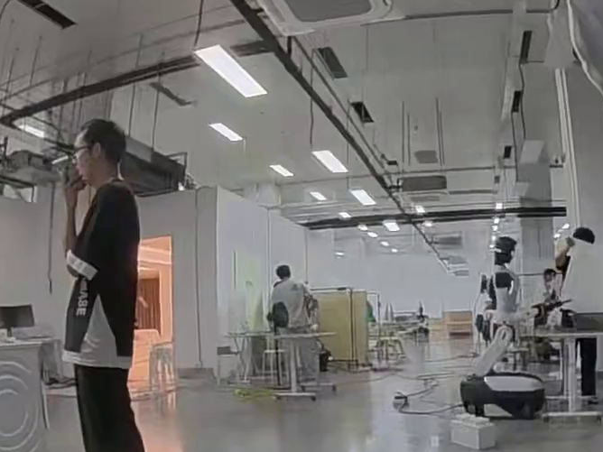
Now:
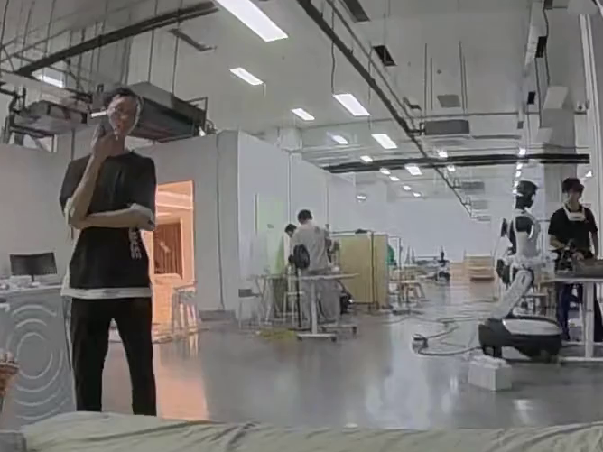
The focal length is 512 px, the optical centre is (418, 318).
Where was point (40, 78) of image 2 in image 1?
[21, 127]
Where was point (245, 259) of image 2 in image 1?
[224, 316]
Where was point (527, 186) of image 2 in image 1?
[505, 241]
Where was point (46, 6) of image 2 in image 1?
[29, 55]
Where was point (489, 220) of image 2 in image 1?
[467, 275]
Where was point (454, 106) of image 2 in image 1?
[431, 161]
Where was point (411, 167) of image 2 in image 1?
[389, 223]
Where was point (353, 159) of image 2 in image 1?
[331, 215]
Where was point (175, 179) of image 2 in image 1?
[154, 233]
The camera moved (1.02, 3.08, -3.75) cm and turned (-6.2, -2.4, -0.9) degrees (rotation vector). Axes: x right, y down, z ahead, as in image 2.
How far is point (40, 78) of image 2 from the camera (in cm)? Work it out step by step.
In image 1: (21, 127)
Lens distortion: too large to triangulate
Estimated depth ≈ 553.4 cm
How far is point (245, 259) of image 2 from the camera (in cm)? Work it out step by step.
In image 1: (224, 316)
Lens distortion: too large to triangulate
Estimated depth ≈ 729.2 cm
